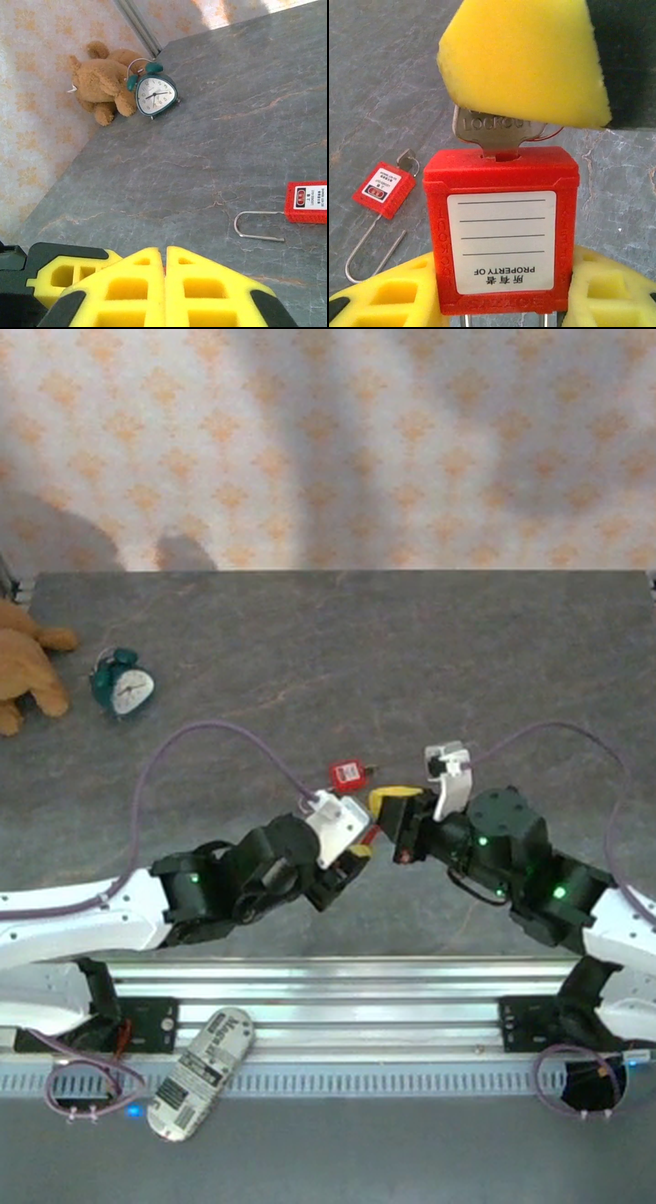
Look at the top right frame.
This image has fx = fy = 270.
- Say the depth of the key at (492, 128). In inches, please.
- Looks like 2.7 in.
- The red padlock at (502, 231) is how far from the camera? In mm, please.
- 67 mm, roughly.
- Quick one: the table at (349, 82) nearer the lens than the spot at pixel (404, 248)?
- No.
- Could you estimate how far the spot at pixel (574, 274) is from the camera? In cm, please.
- 7.1 cm, roughly.
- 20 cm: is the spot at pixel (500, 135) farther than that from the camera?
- No.
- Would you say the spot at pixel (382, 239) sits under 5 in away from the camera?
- No.
